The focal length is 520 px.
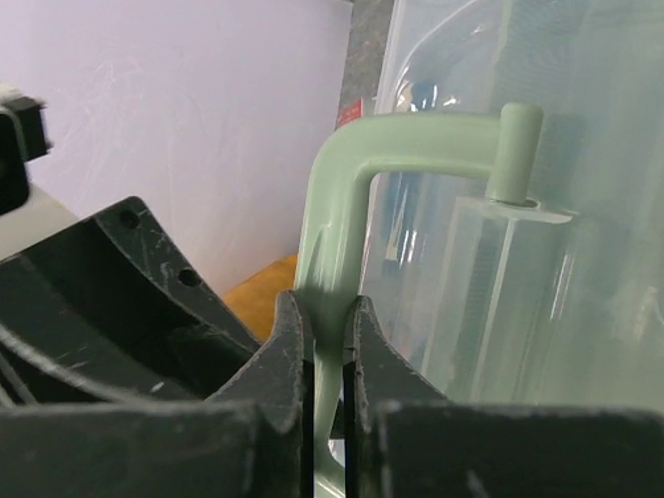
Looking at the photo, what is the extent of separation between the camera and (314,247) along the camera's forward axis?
14.4 cm

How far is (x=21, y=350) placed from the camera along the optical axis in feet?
0.516

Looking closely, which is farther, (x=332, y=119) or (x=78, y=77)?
(x=332, y=119)

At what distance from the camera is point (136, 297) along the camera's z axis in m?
0.196

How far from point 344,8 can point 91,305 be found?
2.431 feet

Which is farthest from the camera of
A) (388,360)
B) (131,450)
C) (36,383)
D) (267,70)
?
(267,70)

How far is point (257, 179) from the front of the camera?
2.627 feet

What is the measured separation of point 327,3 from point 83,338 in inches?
29.56

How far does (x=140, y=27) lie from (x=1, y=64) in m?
0.175

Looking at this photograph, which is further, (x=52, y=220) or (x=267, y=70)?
(x=267, y=70)

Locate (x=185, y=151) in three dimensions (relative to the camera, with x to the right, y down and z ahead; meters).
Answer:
(-0.210, -0.140, 0.747)

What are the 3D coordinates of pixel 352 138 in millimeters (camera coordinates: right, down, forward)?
(5, -29, 135)

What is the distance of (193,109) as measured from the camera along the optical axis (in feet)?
2.426

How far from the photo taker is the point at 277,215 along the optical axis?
2.712ft

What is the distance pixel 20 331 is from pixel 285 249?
2.251ft

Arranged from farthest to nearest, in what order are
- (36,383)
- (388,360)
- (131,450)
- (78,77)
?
(78,77), (36,383), (388,360), (131,450)

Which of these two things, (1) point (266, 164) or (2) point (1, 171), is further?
(1) point (266, 164)

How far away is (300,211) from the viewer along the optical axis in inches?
33.19

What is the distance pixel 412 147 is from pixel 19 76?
2.256 feet

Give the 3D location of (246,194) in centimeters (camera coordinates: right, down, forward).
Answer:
(-13.1, -8.4, 79.8)

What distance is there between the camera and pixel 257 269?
83.0cm

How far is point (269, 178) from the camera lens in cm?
80.9

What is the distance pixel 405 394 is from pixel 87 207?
0.719 m
